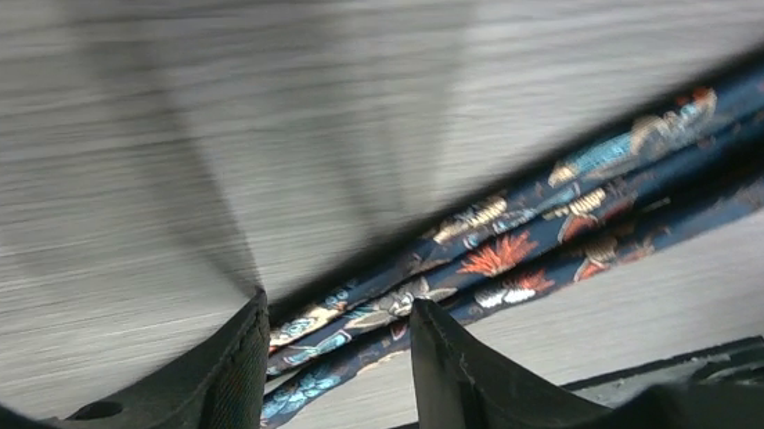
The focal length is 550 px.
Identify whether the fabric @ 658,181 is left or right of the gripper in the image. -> Right!
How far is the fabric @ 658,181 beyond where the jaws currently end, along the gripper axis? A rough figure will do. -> 2 centimeters in the pointing direction.
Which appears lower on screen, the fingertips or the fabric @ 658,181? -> In the shot, the fingertips appear lower than the fabric @ 658,181.
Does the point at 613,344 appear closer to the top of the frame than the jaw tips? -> No.
